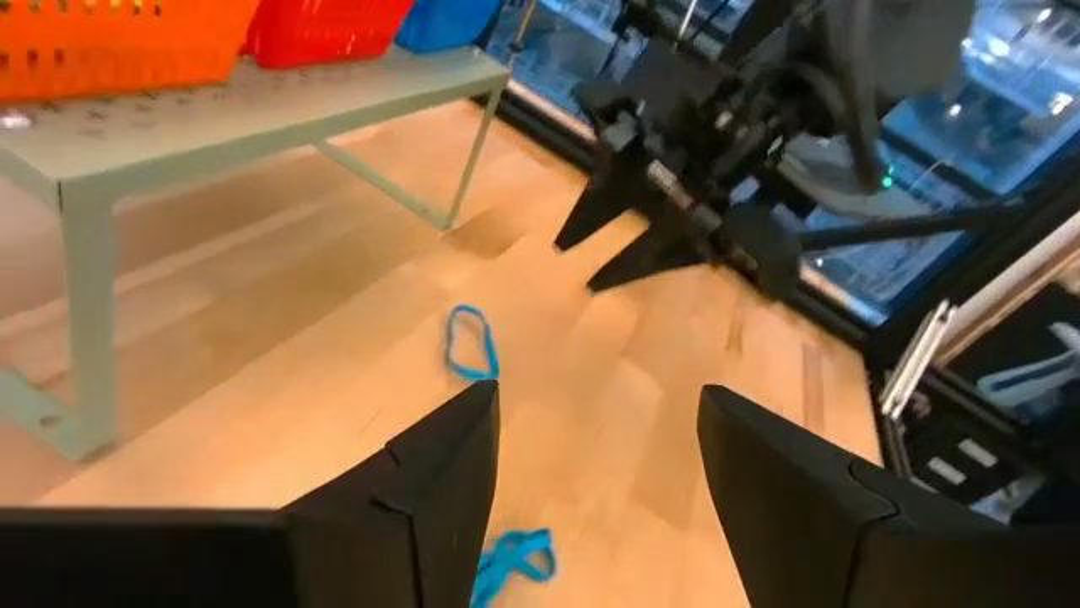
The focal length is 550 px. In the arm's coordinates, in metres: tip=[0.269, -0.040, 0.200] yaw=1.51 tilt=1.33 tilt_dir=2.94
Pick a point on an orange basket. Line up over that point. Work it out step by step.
Orange basket: at (85, 48)
Going straight down, the gripper lands: below the picture
Error right in the picture: about -0.156 m
Error up in the picture: about 0.106 m
Picture right, in the arm's axes = (cos(yaw), sin(yaw)) = (cos(1.51), sin(1.51)) = (0.061, 0.998)
Picture up, in the arm's axes = (-sin(yaw), cos(yaw)) = (-0.998, 0.061)
Move = error right * picture right + error up * picture up = -0.156 * (0.061, 0.998) + 0.106 * (-0.998, 0.061) = (-0.115, -0.149) m
New position = tip + move = (0.269, -0.040) + (-0.115, -0.149) = (0.154, -0.189) m
Distance to move = sqrt((-0.115)^2 + (-0.149)^2) = 0.188 m
Lined up before the move (within 0.02 m)? 0.188 >= 0.02, so no
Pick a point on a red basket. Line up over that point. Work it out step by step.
Red basket: at (306, 31)
Going straight down, the gripper lands: below the picture
Error right in the picture: about -0.125 m
Error up in the picture: about 0.204 m
Picture right, in the arm's axes = (cos(yaw), sin(yaw)) = (cos(1.51), sin(1.51)) = (0.061, 0.998)
Picture up, in the arm's axes = (-sin(yaw), cos(yaw)) = (-0.998, 0.061)
Move = error right * picture right + error up * picture up = -0.125 * (0.061, 0.998) + 0.204 * (-0.998, 0.061) = (-0.211, -0.112) m
New position = tip + move = (0.269, -0.040) + (-0.211, -0.112) = (0.058, -0.152) m
Distance to move = sqrt((-0.211)^2 + (-0.112)^2) = 0.239 m
Lined up before the move (within 0.02 m)? 0.239 >= 0.02, so no
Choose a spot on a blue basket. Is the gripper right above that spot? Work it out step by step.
Blue basket: at (426, 36)
Going straight down, the gripper lands: below the picture
Error right in the picture: about -0.083 m
Error up in the picture: about 0.299 m
Picture right, in the arm's axes = (cos(yaw), sin(yaw)) = (cos(1.51), sin(1.51)) = (0.061, 0.998)
Picture up, in the arm's axes = (-sin(yaw), cos(yaw)) = (-0.998, 0.061)
Move = error right * picture right + error up * picture up = -0.083 * (0.061, 0.998) + 0.299 * (-0.998, 0.061) = (-0.303, -0.065) m
New position = tip + move = (0.269, -0.040) + (-0.303, -0.065) = (-0.034, -0.105) m
Distance to move = sqrt((-0.303)^2 + (-0.065)^2) = 0.310 m
Lined up (within 0.02 m)? 0.310 >= 0.02, so no
